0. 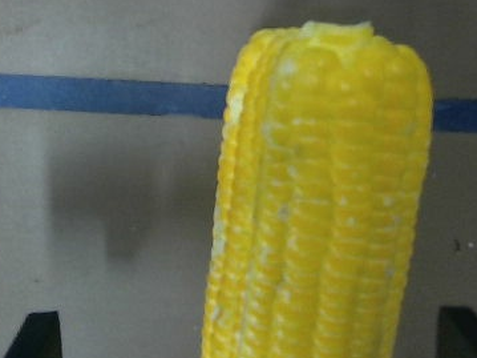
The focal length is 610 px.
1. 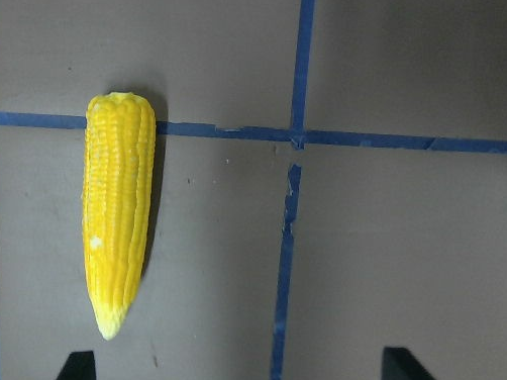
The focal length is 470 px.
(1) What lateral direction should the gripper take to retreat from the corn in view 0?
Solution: Left.
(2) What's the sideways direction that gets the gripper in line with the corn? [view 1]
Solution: Left.
